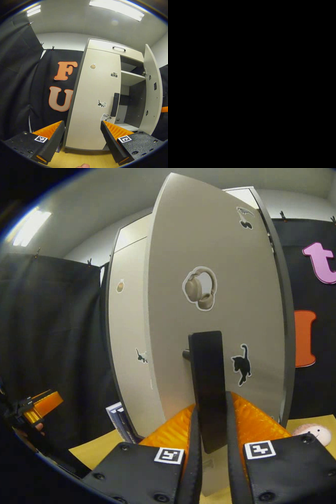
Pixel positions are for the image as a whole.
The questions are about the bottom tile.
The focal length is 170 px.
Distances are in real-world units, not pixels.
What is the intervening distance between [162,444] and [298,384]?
1.836ft

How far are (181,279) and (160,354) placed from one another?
0.079 m

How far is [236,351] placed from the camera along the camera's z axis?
0.161 meters

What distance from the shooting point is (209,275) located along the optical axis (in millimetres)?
152

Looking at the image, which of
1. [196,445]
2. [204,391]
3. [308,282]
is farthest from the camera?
[308,282]

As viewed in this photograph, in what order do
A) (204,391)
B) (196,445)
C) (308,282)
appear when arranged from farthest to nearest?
(308,282), (204,391), (196,445)

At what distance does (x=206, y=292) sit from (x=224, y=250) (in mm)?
71

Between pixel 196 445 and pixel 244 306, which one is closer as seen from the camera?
pixel 196 445

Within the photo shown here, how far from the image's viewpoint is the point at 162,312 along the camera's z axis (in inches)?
5.25

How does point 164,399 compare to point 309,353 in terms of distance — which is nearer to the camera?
point 164,399

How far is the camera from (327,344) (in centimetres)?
32.7

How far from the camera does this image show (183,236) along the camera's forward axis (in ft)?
0.459

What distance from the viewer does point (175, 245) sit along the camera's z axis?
0.451 feet

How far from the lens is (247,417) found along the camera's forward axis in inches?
3.79

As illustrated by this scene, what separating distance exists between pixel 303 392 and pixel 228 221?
24.27 inches

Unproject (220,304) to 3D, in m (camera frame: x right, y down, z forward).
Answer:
(0.053, -0.037, 0.156)

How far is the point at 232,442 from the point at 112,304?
316 millimetres

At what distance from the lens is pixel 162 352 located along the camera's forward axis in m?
0.132

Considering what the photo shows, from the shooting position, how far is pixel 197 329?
0.481 feet

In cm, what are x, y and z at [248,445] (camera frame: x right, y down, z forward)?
(3.9, 7.1, 6.2)

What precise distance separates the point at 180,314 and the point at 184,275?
44 millimetres

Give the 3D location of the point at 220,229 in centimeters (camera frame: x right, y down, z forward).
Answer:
(5.5, -15.3, 15.5)
